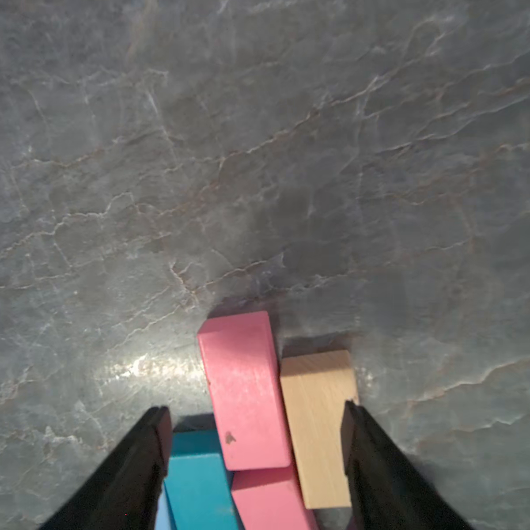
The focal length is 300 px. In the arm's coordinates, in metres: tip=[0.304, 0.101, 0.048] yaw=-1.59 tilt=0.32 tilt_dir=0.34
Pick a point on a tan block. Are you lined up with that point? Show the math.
Tan block: pixel (320, 422)
Spot straight below the gripper: (261, 380)
Gap right in the image ~ 0.024 m
Gap up in the image ~ -0.016 m
Image right, in the arm's axes = (cos(yaw), sin(yaw)) = (cos(-1.59), sin(-1.59)) = (-0.019, -1.000)
Image up, in the arm's axes = (-sin(yaw), cos(yaw)) = (1.000, -0.019)
Move = gap right * image right + gap up * image up = 0.024 * (-0.019, -1.000) + (-0.016) * (1.000, -0.019) = (-0.016, -0.024) m
New position = tip + move = (0.304, 0.101) + (-0.016, -0.024) = (0.288, 0.077) m
Length of the move = sqrt((-0.016)**2 + (-0.024)**2) = 0.029 m
Lined up (within 0.02 m)? 0.029 >= 0.02, so no
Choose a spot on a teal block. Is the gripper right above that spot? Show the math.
Teal block: pixel (198, 476)
Spot straight below the gripper: (261, 380)
Gap right in the image ~ -0.029 m
Gap up in the image ~ -0.048 m
Image right, in the arm's axes = (cos(yaw), sin(yaw)) = (cos(-1.59), sin(-1.59)) = (-0.019, -1.000)
Image up, in the arm's axes = (-sin(yaw), cos(yaw)) = (1.000, -0.019)
Move = gap right * image right + gap up * image up = -0.029 * (-0.019, -1.000) + (-0.048) * (1.000, -0.019) = (-0.047, 0.030) m
New position = tip + move = (0.304, 0.101) + (-0.047, 0.030) = (0.257, 0.131) m
Length of the move = sqrt((-0.047)**2 + 0.030**2) = 0.056 m
Lined up (within 0.02 m)? 0.056 >= 0.02, so no
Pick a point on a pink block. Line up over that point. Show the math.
Pink block: pixel (242, 389)
Spot straight below the gripper: (261, 380)
Gap right in the image ~ -0.008 m
Gap up in the image ~ -0.004 m
Image right, in the arm's axes = (cos(yaw), sin(yaw)) = (cos(-1.59), sin(-1.59)) = (-0.019, -1.000)
Image up, in the arm's axes = (-sin(yaw), cos(yaw)) = (1.000, -0.019)
Move = gap right * image right + gap up * image up = -0.008 * (-0.019, -1.000) + (-0.004) * (1.000, -0.019) = (-0.004, 0.008) m
New position = tip + move = (0.304, 0.101) + (-0.004, 0.008) = (0.300, 0.109) m
Length of the move = sqrt((-0.004)**2 + 0.008**2) = 0.009 m
Lined up already (within 0.02 m)? 0.009 < 0.02, so yes
